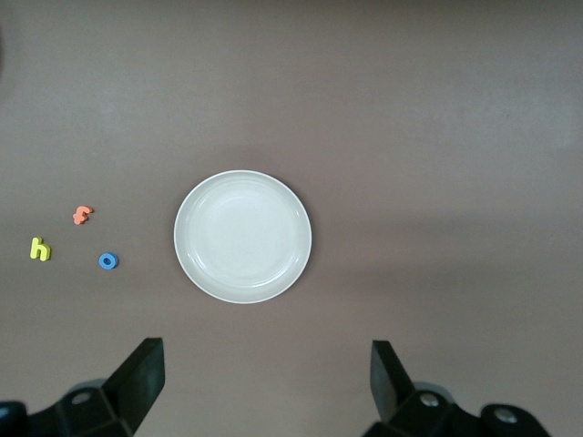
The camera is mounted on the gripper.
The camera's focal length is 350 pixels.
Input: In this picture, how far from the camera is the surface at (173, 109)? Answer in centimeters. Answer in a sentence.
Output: The surface at (173, 109) lies at roughly 49.9 centimeters from the camera.
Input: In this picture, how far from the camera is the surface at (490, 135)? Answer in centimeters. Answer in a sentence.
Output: The surface at (490, 135) lies at roughly 50.9 centimeters from the camera.
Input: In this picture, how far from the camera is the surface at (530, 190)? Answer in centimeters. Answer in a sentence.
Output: The surface at (530, 190) lies at roughly 52.4 centimeters from the camera.
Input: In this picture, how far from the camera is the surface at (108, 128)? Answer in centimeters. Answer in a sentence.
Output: The surface at (108, 128) lies at roughly 50.3 centimeters from the camera.
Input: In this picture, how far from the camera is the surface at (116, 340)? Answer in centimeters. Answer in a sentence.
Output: The surface at (116, 340) lies at roughly 56.4 centimeters from the camera.
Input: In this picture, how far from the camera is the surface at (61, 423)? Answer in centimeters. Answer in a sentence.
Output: The surface at (61, 423) lies at roughly 9.6 centimeters from the camera.
